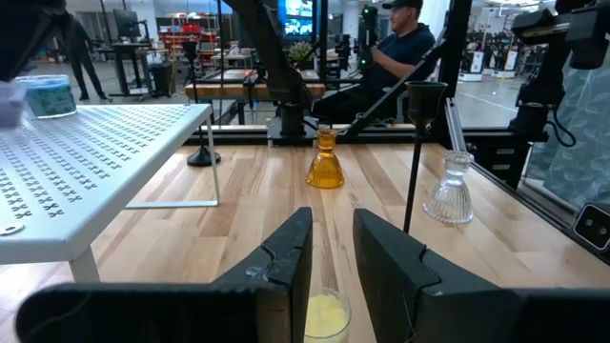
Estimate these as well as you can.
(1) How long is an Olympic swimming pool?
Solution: 50 metres
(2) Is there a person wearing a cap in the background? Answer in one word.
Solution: Yes
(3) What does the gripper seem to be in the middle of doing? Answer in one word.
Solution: Grasping
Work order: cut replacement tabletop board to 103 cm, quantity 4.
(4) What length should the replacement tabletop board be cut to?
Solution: 103 cm
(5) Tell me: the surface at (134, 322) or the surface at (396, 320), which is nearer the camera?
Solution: the surface at (134, 322)
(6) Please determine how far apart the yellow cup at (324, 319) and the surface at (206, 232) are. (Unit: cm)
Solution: 21.7 centimetres
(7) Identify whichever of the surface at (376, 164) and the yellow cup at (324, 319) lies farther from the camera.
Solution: the surface at (376, 164)
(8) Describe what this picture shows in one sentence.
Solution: A black gripper reaches over a wooden table with glass and black holders on it, beside a white perforated shelf, while a person sits in the background of a workshop.
